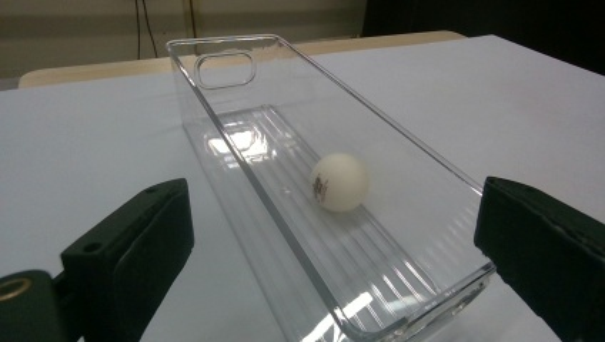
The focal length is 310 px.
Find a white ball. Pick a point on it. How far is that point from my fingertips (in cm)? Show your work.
Where the fingertips would meet: at (330, 188), depth ≈ 11.2 cm
White ball: at (338, 174), depth ≈ 19.7 cm
Ahead = object depth − fingertip depth = 19.7 − 11.2 = 8.5 cm
Right of the fingertips ≈ 1.3 cm
Down from the fingertips ≈ -0.4 cm
Straight-line distance = √(ahead² + right² + down²) = √(8.5² + 1.3² + (-0.4)²) = 8.6 cm
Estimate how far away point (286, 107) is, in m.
0.310
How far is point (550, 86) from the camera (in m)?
0.458
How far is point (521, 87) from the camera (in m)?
0.441
